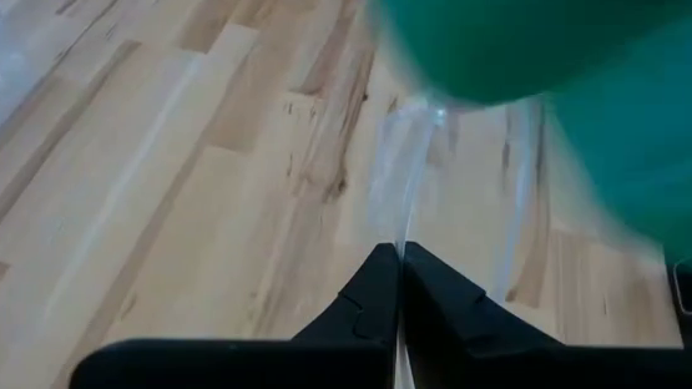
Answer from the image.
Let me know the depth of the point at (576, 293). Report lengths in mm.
325 mm.
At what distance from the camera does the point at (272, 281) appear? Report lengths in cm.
30.9 cm.
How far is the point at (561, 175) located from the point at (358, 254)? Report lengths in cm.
21.8 cm.
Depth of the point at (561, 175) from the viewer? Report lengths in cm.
38.6 cm.
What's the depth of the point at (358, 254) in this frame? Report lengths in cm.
32.6 cm.
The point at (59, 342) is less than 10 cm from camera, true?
No.
